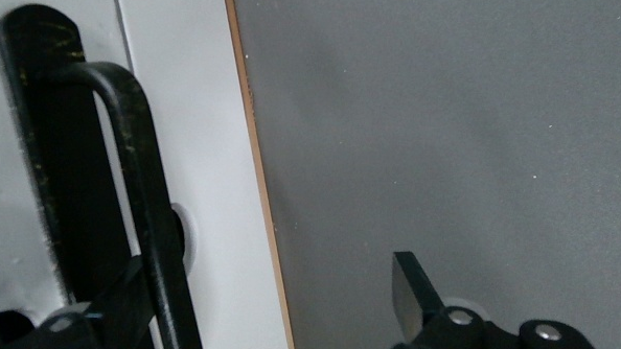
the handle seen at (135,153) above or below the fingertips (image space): Above.
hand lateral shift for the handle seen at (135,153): Left 4.1 cm.
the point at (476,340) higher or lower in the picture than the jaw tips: Lower.
